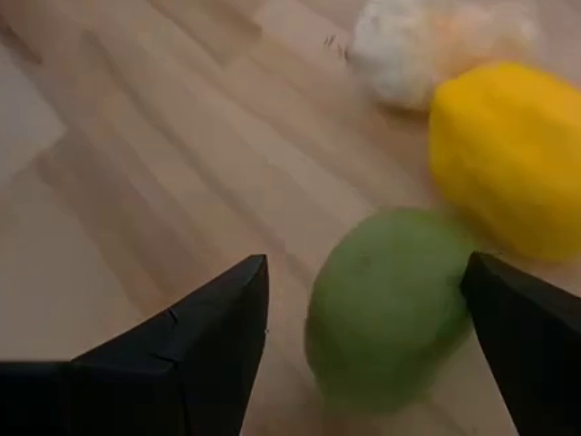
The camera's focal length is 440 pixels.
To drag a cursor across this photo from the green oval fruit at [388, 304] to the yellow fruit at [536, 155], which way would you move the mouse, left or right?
right
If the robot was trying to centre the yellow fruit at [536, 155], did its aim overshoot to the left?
yes
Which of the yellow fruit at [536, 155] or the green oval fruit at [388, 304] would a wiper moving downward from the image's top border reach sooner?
the yellow fruit
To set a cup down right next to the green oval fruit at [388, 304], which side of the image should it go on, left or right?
right
